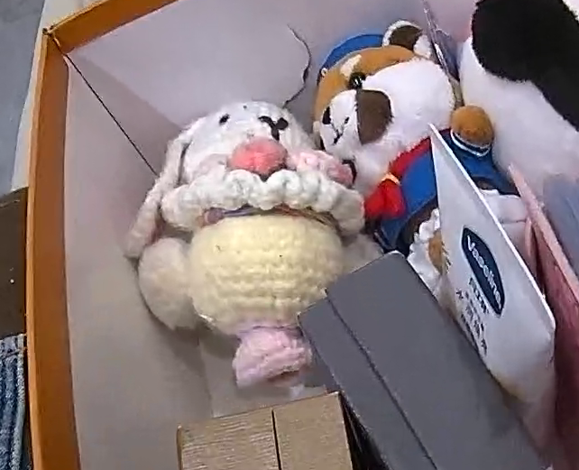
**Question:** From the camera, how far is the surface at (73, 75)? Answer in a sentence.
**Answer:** Seen from the camera, the surface at (73, 75) lies at a depth of 29.1 cm.

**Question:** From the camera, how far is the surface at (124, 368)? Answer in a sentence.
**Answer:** Seen from the camera, the surface at (124, 368) lies at a depth of 21.5 cm.

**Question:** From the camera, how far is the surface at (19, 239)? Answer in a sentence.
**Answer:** Seen from the camera, the surface at (19, 239) lies at a depth of 38.2 cm.

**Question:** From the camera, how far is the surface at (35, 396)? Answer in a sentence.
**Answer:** Seen from the camera, the surface at (35, 396) lies at a depth of 16.0 cm.

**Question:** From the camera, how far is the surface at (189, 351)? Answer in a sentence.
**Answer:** Seen from the camera, the surface at (189, 351) lies at a depth of 27.5 cm.

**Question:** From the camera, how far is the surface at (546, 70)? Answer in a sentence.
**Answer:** Seen from the camera, the surface at (546, 70) lies at a depth of 21.9 cm.

